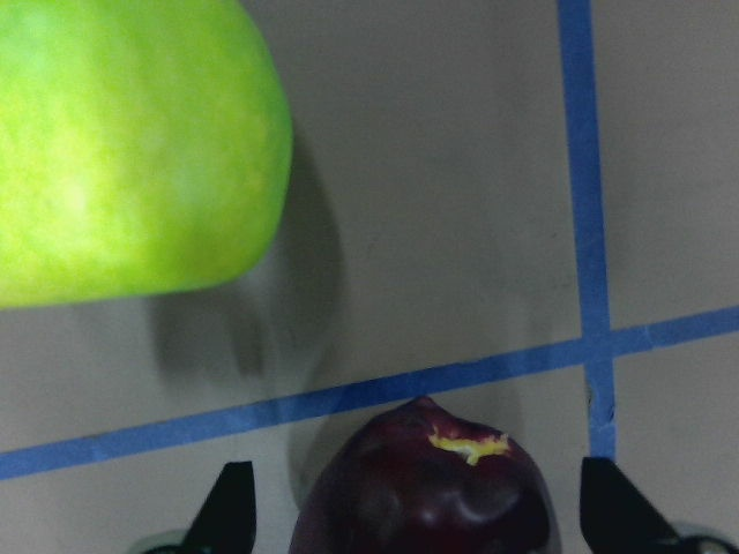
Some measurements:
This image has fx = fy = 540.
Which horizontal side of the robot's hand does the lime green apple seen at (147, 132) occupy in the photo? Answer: left
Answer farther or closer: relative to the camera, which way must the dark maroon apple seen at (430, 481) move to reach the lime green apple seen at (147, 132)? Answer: closer
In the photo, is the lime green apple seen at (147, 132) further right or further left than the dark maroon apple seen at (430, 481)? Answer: left
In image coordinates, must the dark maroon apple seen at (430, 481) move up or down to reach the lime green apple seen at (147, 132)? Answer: up
